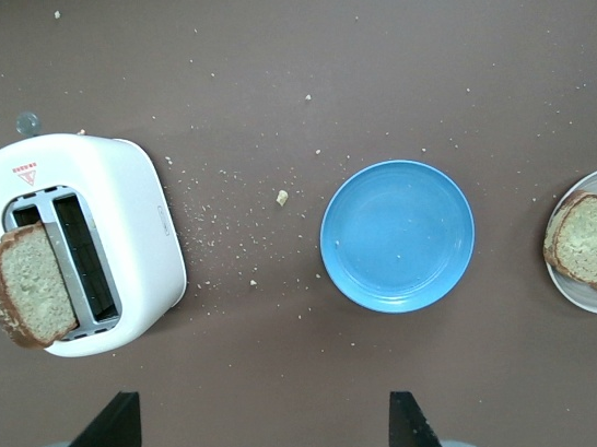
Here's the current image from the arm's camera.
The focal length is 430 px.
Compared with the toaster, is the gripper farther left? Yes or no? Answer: No.
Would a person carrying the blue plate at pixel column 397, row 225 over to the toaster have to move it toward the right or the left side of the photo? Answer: Left.
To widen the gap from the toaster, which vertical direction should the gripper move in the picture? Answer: Down.
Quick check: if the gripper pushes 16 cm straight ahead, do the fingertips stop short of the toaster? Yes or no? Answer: Yes.
